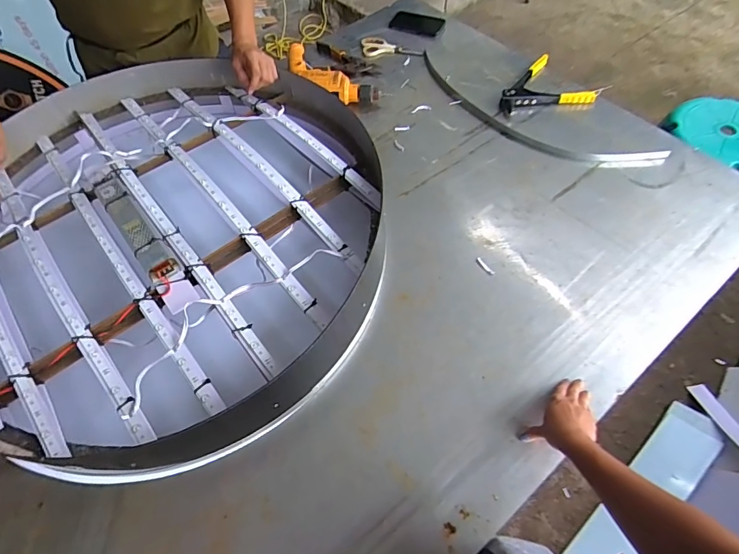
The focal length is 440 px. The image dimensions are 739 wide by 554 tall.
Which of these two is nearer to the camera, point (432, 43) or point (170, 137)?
point (170, 137)

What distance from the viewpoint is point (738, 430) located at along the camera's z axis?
1.277m

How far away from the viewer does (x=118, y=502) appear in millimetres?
679

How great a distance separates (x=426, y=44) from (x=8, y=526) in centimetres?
152.4

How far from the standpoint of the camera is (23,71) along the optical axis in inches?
59.78

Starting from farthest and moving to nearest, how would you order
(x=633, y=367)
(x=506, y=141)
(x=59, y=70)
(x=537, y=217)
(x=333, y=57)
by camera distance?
(x=59, y=70) > (x=333, y=57) > (x=506, y=141) > (x=537, y=217) > (x=633, y=367)

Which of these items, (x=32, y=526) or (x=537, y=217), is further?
(x=537, y=217)

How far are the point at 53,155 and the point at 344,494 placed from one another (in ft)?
3.216

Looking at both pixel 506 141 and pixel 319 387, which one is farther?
pixel 506 141

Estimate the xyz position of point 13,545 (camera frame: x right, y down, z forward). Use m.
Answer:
(-0.539, 0.406, 0.659)

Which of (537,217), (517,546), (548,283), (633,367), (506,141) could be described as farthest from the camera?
(506,141)

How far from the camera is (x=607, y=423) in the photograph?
1.434 metres

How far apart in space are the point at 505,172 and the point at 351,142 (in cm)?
38.2

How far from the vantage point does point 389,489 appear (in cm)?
67.5

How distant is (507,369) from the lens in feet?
2.533

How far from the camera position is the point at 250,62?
964 mm

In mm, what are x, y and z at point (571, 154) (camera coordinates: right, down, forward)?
(499, -302, 1077)

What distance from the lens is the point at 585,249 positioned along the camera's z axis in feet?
2.984

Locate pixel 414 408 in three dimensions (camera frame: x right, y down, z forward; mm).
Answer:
(74, 217, 719)

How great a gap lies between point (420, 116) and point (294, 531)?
1005 mm

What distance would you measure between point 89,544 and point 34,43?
1.754 m

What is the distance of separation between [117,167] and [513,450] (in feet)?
3.131

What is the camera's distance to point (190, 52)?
1.110m
